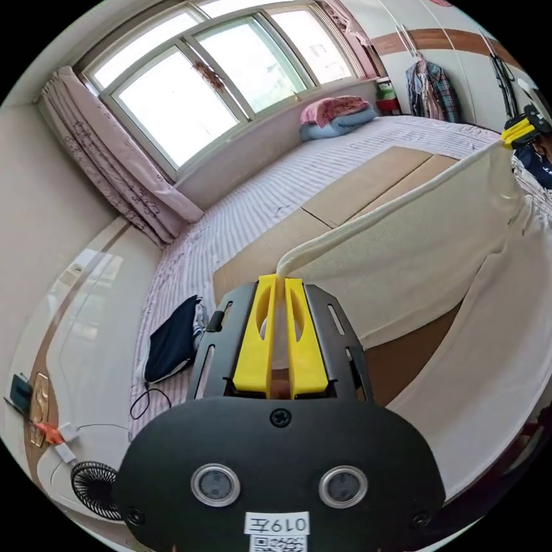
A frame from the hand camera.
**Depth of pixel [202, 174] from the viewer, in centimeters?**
About 208.6 cm.

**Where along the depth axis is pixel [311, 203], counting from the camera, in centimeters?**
About 101.0 cm from the camera.

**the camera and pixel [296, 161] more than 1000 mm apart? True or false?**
True

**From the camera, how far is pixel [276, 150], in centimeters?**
That's 221.0 cm.

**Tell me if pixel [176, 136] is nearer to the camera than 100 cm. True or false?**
False

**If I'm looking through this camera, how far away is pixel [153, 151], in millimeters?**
About 1857 mm from the camera.

